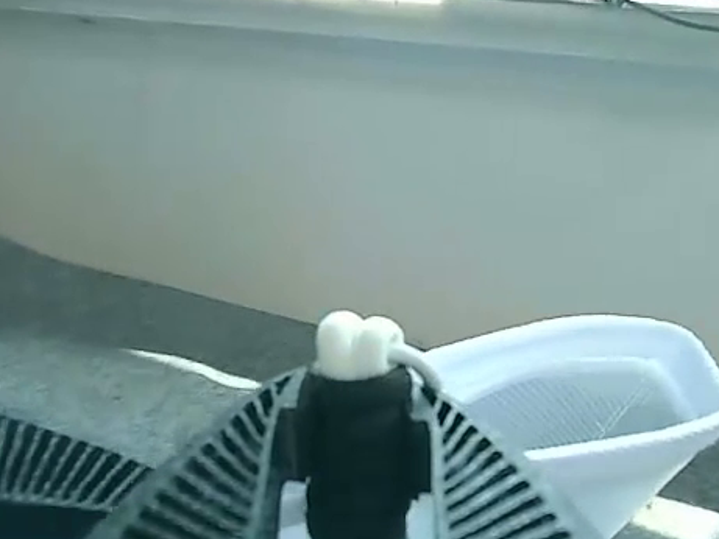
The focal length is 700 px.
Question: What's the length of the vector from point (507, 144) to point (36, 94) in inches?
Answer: 15.7

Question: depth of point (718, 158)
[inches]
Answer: 16.3

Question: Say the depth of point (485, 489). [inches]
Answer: 3.8

